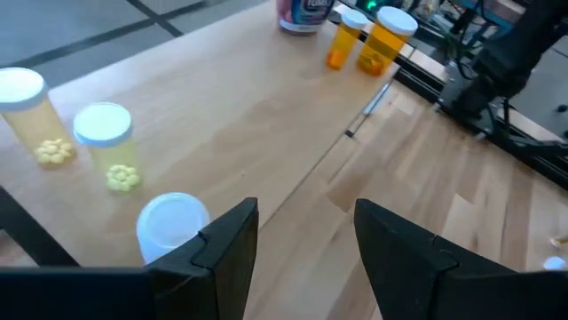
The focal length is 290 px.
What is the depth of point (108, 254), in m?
0.168
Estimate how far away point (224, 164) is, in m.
0.225
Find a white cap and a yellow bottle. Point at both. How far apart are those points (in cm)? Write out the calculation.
White cap: at (24, 88), depth ≈ 14.7 cm
Yellow bottle: at (395, 27), depth ≈ 30.2 cm
Gap in the image plane ≈ 27.2 cm
Depth gap = 30.2 - 14.7 = 15.5 cm
Total distance = √(gap in the image plane² + depth gap²) = √(27.2² + 15.5²) = 31.3 cm
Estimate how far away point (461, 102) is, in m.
0.601
